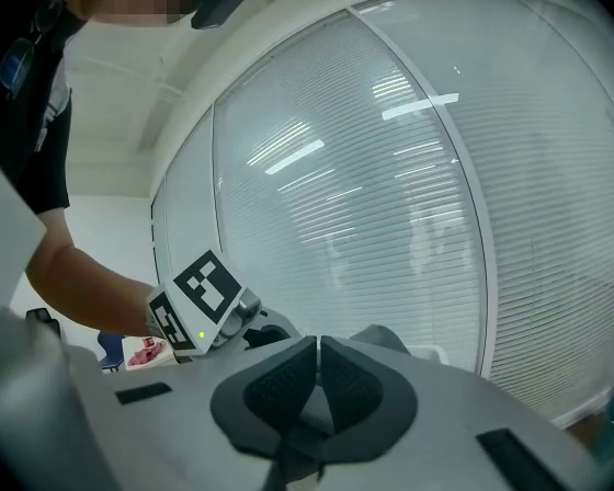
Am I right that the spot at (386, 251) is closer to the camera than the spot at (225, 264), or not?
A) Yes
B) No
B)
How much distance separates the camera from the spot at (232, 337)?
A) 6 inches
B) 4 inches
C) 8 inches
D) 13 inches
A)
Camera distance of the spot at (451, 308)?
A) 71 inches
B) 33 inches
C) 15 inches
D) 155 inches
C)
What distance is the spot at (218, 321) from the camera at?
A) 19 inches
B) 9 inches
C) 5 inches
C)
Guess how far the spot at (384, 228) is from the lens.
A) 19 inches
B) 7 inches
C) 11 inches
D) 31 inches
A)
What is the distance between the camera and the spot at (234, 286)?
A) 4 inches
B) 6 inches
B)
